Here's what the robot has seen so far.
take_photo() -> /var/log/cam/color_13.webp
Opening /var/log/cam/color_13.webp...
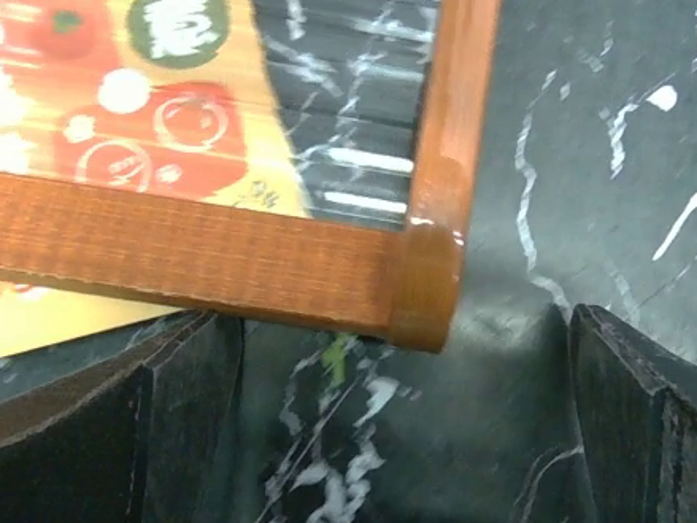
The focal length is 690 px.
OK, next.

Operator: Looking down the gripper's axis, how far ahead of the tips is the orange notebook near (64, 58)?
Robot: 4.9 centimeters.
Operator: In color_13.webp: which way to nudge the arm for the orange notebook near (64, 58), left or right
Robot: Left.
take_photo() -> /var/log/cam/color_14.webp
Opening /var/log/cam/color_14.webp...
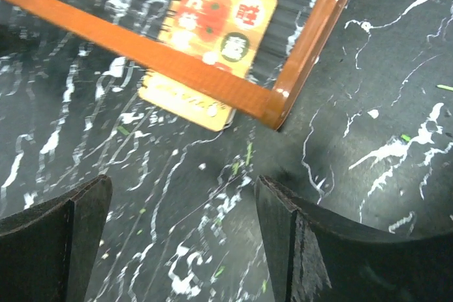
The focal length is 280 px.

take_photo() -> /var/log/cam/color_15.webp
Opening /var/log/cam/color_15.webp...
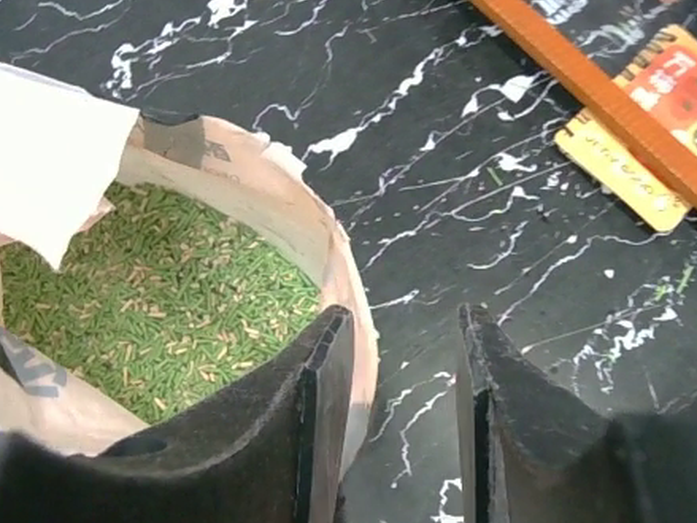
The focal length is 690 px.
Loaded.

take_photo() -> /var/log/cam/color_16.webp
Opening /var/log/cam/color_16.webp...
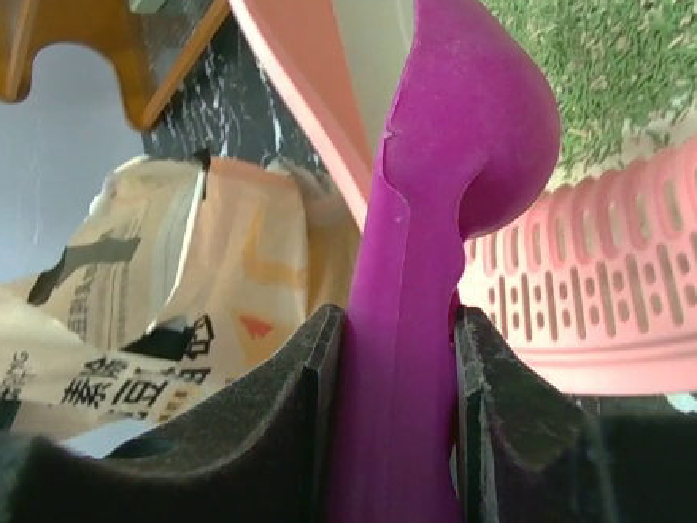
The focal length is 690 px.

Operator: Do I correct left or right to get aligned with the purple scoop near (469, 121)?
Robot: Right.
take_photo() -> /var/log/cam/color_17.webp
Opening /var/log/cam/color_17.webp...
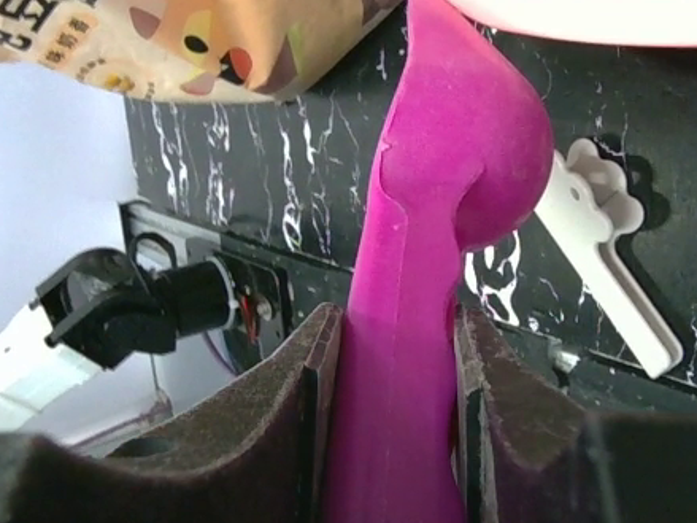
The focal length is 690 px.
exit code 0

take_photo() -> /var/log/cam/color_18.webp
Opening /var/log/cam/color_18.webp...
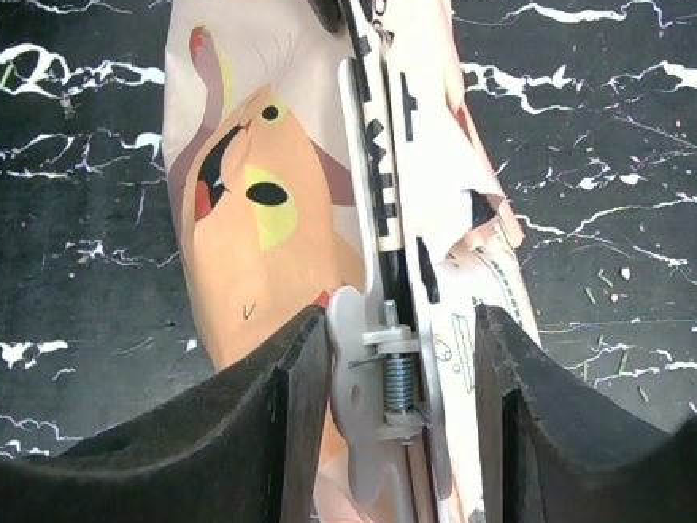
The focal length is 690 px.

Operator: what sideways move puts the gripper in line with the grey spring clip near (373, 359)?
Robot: 0.6 centimeters left.
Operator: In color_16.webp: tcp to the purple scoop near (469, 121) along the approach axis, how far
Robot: 4.9 centimeters.
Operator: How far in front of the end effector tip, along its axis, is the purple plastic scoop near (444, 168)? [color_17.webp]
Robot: 3.6 centimeters.
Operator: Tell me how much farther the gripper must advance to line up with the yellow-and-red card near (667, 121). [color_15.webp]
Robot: 21.0 centimeters.
